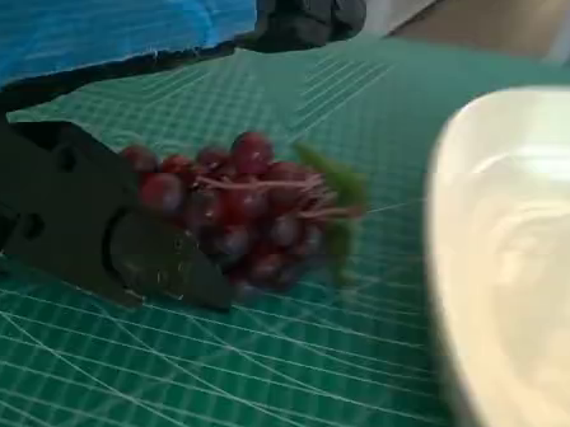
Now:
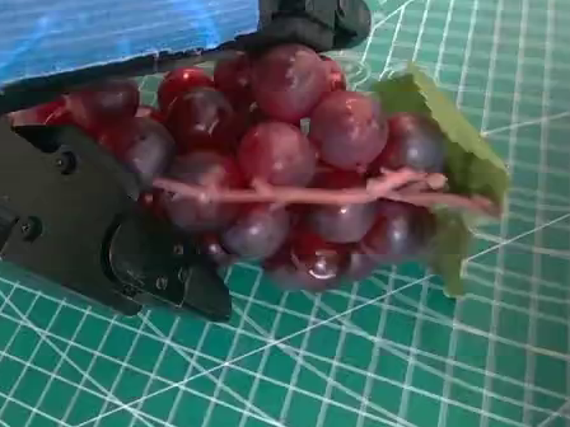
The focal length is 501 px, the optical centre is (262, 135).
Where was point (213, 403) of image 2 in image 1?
[192, 389]
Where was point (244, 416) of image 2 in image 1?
[214, 395]
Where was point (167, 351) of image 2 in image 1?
[156, 358]
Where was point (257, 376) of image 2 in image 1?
[222, 370]
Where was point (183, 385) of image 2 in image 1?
[170, 380]
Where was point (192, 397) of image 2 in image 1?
[177, 386]
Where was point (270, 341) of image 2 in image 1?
[229, 347]
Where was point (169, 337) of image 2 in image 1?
[156, 349]
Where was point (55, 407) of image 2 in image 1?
[73, 402]
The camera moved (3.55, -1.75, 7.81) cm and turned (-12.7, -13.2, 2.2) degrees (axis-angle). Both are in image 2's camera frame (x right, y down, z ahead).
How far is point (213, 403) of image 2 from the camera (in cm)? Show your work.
Match in image 1: (192, 389)
Lens distortion: small
With the camera's turn undone = (192, 389) rotated by (12.7, 13.2, -2.2) degrees = (316, 261)
Shift in y = 261 - 403 = -142 px
Pixels from centre = 261 - 135 = 126 px
Depth = (focal length × move down - pixels from centre × move ahead) / shift = (501 × (-1.75) - 126 × 7.81) / (-142) = (-876.75 - 984.06) / (-142) = -1860.81 / (-142) = 13.1 cm
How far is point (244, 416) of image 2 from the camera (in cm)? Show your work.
Match in image 1: (214, 395)
Lens distortion: small
With the camera's turn undone = (214, 395) rotated by (12.7, 13.2, -2.2) degrees = (337, 267)
Shift in y = 267 - 416 = -149 px
Pixels from centre = 267 - 135 = 132 px
Depth = (focal length × move down - pixels from centre × move ahead) / shift = (501 × (-1.75) - 132 × 7.81) / (-149) = (-876.75 - 1030.92) / (-149) = -1907.67 / (-149) = 12.8 cm
